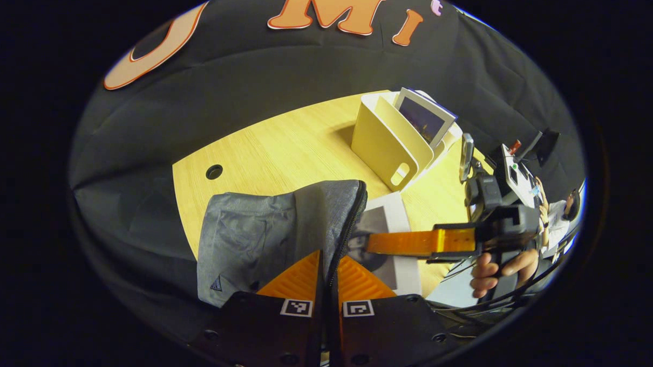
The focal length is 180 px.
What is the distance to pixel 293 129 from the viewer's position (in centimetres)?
55.6

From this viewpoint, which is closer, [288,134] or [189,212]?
[189,212]

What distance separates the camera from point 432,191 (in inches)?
18.40

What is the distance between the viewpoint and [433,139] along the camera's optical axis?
0.381 m

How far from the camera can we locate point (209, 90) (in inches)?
12.40

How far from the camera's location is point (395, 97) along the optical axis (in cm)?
44.8

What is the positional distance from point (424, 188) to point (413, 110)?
266 millimetres

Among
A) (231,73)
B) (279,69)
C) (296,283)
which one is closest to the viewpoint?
(296,283)

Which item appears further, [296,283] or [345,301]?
[296,283]

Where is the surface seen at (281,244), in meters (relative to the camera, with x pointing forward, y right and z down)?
(0.308, -0.086, 0.135)

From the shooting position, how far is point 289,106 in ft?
1.900

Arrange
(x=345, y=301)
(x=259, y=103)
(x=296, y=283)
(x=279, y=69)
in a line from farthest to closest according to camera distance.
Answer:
1. (x=259, y=103)
2. (x=279, y=69)
3. (x=296, y=283)
4. (x=345, y=301)

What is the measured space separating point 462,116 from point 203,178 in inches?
56.36

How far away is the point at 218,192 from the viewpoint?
395 mm

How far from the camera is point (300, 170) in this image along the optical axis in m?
0.458

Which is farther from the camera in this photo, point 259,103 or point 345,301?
point 259,103

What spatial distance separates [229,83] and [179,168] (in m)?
0.352

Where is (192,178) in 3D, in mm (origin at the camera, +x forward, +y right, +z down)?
(411, -406, -21)

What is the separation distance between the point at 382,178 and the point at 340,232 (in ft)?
1.191

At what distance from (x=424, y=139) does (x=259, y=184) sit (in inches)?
18.18

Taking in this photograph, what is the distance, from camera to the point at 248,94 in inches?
16.37

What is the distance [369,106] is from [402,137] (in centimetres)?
13.1

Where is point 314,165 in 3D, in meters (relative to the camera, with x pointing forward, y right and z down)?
(0.473, -0.033, -0.056)
